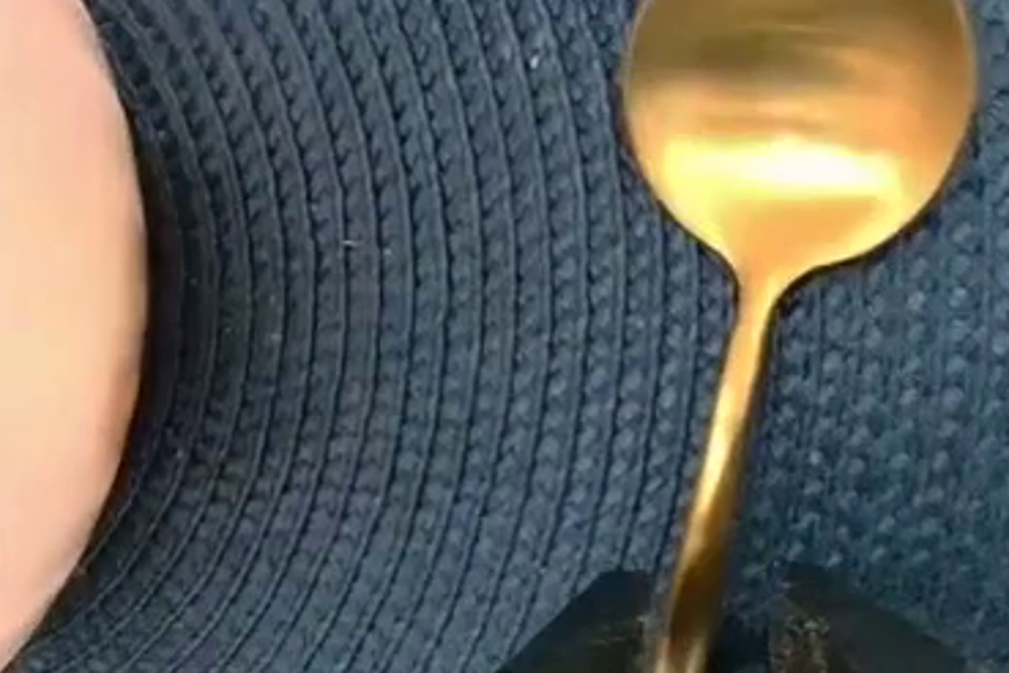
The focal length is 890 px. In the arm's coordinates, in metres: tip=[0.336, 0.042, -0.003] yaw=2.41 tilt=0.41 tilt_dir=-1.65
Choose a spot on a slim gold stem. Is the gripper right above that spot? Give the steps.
Slim gold stem: pixel (687, 625)
Where the gripper would land: (730, 575)
Error right in the image ≈ -0.005 m
Error up in the image ≈ -0.006 m
Image right, in the arm's axes = (cos(yaw), sin(yaw)) = (cos(2.41), sin(2.41)) = (-0.744, 0.668)
Image up, in the arm's axes = (-sin(yaw), cos(yaw)) = (-0.668, -0.744)
Move = error right × image right + error up × image up = -0.005 × (-0.744, 0.668) + (-0.006) × (-0.668, -0.744) = (0.008, 0.001) m
Goal = tip + move = (0.336, 0.042) + (0.008, 0.001) = (0.344, 0.043) m
Distance to move = √(0.008² + 0.001²) = 0.008 m
Lined up (within 0.02 m)? 0.008 < 0.02, so yes
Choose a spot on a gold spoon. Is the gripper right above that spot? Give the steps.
Gold spoon: pixel (802, 56)
Where the gripper would land: (730, 575)
Error right in the image ≈ 0.010 m
Error up in the image ≈ 0.065 m
Image right, in the arm's axes = (cos(yaw), sin(yaw)) = (cos(2.41), sin(2.41)) = (-0.744, 0.668)
Image up, in the arm's axes = (-sin(yaw), cos(yaw)) = (-0.668, -0.744)
Move = error right × image right + error up × image up = 0.010 × (-0.744, 0.668) + 0.065 × (-0.668, -0.744) = (-0.051, -0.042) m
Goal = tip + move = (0.336, 0.042) + (-0.051, -0.042) = (0.285, 0.000) m
Distance to move = √((-0.051)² + (-0.042)²) = 0.066 m
Lined up (within 0.02 m)? 0.066 ≥ 0.02, so no
